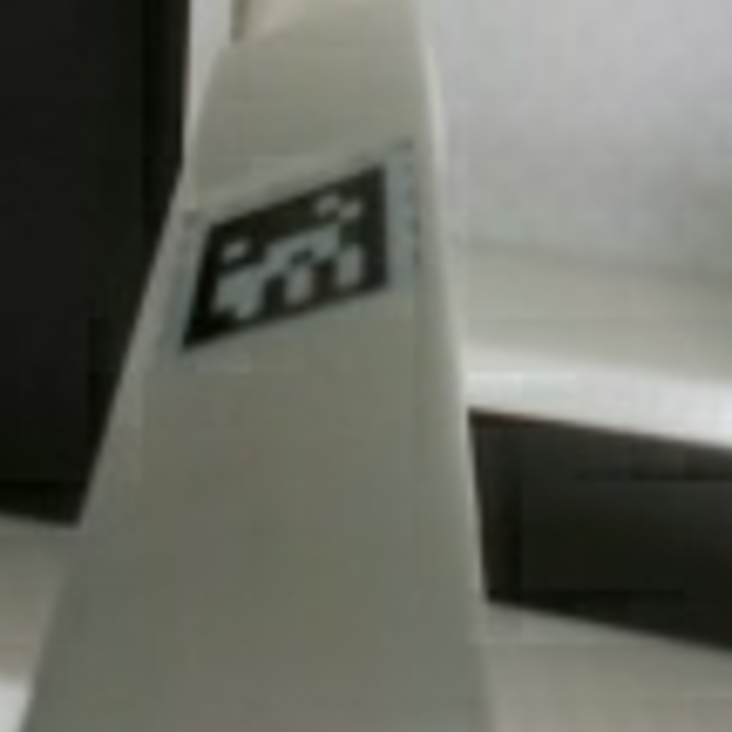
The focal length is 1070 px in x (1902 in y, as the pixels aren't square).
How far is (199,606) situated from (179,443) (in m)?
0.02

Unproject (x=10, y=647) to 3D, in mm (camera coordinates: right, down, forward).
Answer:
(-66, 29, 198)

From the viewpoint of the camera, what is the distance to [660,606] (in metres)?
0.24

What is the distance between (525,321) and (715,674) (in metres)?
0.07

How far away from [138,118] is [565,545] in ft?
0.34

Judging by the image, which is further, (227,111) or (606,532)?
(606,532)

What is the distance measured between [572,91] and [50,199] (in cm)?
10.0

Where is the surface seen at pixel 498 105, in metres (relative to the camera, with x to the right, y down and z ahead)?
(0.025, -0.028, 0.204)

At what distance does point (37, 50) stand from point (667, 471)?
137 mm

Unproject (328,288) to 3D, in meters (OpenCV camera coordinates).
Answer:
(-0.004, -0.004, 0.104)

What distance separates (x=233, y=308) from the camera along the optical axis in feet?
0.34

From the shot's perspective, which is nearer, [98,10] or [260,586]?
[260,586]

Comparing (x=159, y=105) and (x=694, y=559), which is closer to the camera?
(x=159, y=105)

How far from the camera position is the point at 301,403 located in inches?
3.61

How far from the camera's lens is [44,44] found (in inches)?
7.58

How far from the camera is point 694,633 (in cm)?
24.1

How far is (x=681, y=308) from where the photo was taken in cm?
21.0

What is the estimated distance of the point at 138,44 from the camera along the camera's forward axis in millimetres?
195

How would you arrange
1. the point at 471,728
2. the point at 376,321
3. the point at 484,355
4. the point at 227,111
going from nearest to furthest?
1. the point at 471,728
2. the point at 376,321
3. the point at 227,111
4. the point at 484,355

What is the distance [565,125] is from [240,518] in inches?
5.37

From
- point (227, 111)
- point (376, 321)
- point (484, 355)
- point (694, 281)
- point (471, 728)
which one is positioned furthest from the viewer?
point (694, 281)

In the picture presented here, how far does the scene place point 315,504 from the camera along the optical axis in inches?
3.26

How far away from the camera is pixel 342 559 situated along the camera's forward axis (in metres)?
0.08
